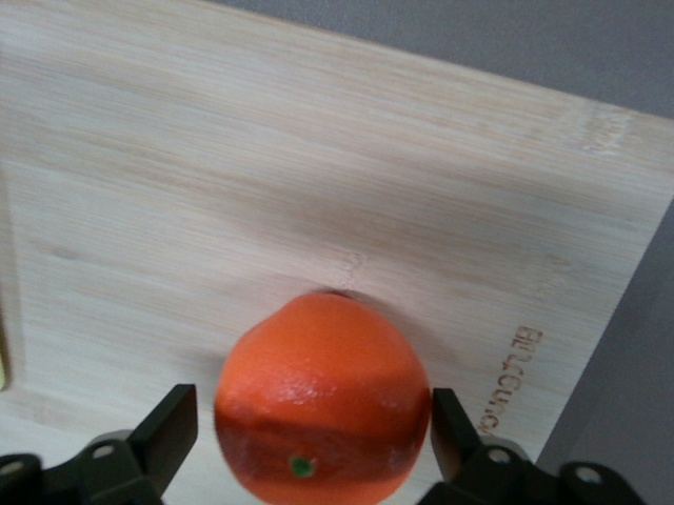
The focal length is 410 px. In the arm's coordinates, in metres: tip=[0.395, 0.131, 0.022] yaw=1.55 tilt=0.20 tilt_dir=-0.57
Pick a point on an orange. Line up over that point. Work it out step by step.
Orange: pixel (323, 395)
Where the gripper would land: (314, 411)
Error right in the picture ≈ 0.009 m
Error up in the picture ≈ 0.031 m
Picture right, in the arm's axes = (cos(yaw), sin(yaw)) = (cos(1.55), sin(1.55)) = (0.021, 1.000)
Picture up, in the arm's axes = (-sin(yaw), cos(yaw)) = (-1.000, 0.021)
Move = error right × picture right + error up × picture up = 0.009 × (0.021, 1.000) + 0.031 × (-1.000, 0.021) = (-0.031, 0.010) m
Goal = tip + move = (0.395, 0.131) + (-0.031, 0.010) = (0.364, 0.141) m
Length of the move = √((-0.031)² + 0.010²) = 0.033 m
Lined up before the move (within 0.02 m)? 0.033 ≥ 0.02, so no
